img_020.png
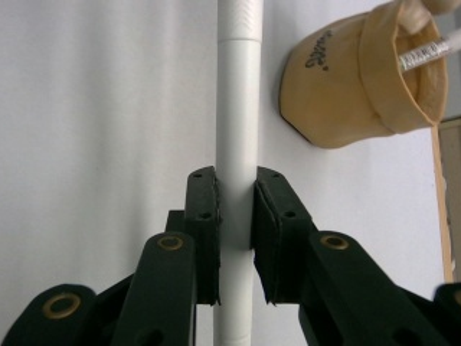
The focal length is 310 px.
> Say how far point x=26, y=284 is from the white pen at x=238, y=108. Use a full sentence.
distance from point x=26, y=284 to the white pen at x=238, y=108 is roughly 10.1 cm
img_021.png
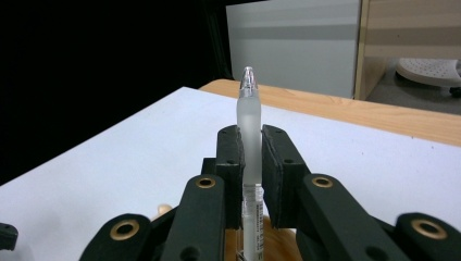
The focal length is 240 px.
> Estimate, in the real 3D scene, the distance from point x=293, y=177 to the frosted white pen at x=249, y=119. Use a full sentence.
A straight line from point x=293, y=177 to the frosted white pen at x=249, y=119 would be 2.8 cm long.
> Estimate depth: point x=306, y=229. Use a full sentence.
The depth at point x=306, y=229 is 6.9 cm.
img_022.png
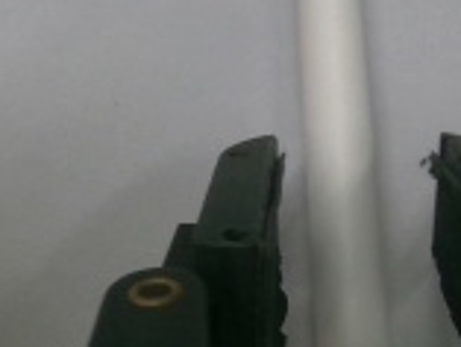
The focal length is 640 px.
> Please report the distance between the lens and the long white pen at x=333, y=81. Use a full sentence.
The depth at the long white pen at x=333, y=81 is 11.7 cm.
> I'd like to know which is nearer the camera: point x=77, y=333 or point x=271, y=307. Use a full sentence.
When point x=77, y=333 and point x=271, y=307 are compared by distance to the camera, the closer is point x=271, y=307.
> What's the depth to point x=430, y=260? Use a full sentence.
The distance between the lens and point x=430, y=260 is 11.4 cm.
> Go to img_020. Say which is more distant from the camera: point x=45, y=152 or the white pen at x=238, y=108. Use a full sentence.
As for point x=45, y=152 and the white pen at x=238, y=108, the farther away is point x=45, y=152.
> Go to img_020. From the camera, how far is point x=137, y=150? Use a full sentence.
Relative to the camera, point x=137, y=150 sits at a depth of 14.6 cm.
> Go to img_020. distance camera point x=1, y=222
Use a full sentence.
Along the camera's viewing axis, point x=1, y=222 is 10.7 cm out.
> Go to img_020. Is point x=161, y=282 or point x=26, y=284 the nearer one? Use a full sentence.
Between point x=161, y=282 and point x=26, y=284, the one more in the foreground is point x=161, y=282.
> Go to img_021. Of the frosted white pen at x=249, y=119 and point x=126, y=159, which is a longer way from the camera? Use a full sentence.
Checking the frosted white pen at x=249, y=119 against point x=126, y=159, the farther from the camera turns out to be point x=126, y=159.
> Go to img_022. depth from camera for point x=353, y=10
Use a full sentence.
Looking through the camera, point x=353, y=10 is about 12.3 cm away.
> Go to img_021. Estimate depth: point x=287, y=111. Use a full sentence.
The distance from the camera to point x=287, y=111 is 34.1 cm.
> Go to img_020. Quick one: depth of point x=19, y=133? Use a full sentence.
The depth of point x=19, y=133 is 11.4 cm.
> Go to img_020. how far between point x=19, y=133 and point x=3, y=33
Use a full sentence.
In the real scene, point x=19, y=133 and point x=3, y=33 are separated by 3.9 cm, point to point.
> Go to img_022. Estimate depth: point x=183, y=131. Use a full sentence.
From where the picture was taken, point x=183, y=131 is about 12.8 cm away.
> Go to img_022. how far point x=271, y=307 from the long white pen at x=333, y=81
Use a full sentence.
As the crow flies, point x=271, y=307 to the long white pen at x=333, y=81 is 5.1 cm.
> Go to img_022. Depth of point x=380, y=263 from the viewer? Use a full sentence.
Point x=380, y=263 appears at a camera distance of 10.9 cm.
